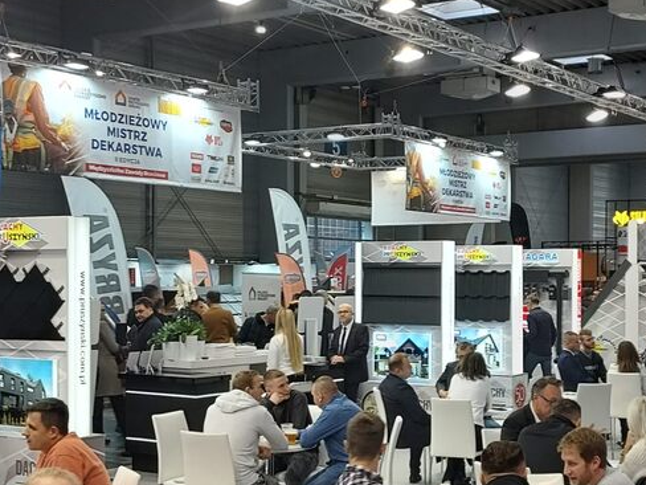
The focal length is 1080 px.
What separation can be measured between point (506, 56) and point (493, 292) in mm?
3071

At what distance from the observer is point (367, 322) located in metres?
11.5

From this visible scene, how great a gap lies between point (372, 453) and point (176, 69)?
15863 millimetres

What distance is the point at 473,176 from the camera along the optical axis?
17.3m

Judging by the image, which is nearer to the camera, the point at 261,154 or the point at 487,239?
the point at 261,154

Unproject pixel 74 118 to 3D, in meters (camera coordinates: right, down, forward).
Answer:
(-2.39, -1.19, 10.88)

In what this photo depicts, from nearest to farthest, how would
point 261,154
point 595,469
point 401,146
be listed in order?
1. point 595,469
2. point 261,154
3. point 401,146

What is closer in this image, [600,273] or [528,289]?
[528,289]

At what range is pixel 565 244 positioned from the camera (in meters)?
27.4

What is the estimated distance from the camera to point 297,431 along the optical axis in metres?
7.24

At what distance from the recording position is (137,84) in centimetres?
1152

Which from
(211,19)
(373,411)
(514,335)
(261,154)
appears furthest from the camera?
(261,154)

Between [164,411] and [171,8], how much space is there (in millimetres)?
7881

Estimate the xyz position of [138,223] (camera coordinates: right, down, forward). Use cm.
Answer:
(-317, -32, 1917)

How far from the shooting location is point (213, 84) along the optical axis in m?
12.7

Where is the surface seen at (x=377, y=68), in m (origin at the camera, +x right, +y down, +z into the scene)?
(0.93, -2.88, 18.03)

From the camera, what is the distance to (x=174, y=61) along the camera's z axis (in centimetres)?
1924

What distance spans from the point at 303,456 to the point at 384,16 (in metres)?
6.62

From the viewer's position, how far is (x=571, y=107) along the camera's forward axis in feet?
74.5

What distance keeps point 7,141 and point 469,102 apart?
40.9 ft

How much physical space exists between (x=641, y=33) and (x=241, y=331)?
695 centimetres

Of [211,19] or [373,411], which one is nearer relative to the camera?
[373,411]

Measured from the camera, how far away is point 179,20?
15.4 metres
